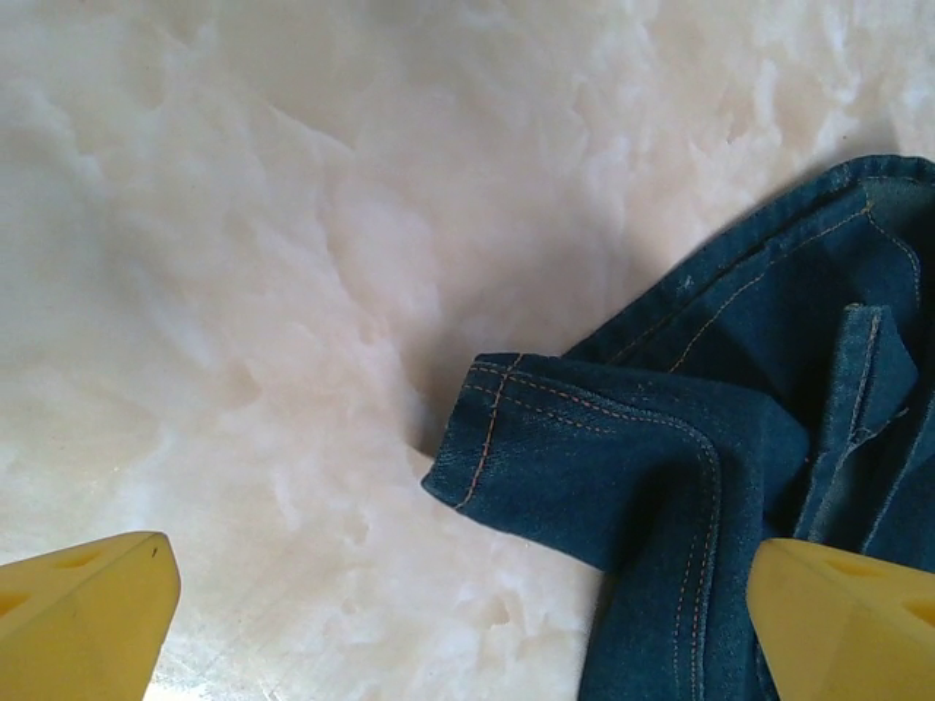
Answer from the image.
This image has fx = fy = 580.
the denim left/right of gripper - Right.
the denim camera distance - 24.9 centimetres.
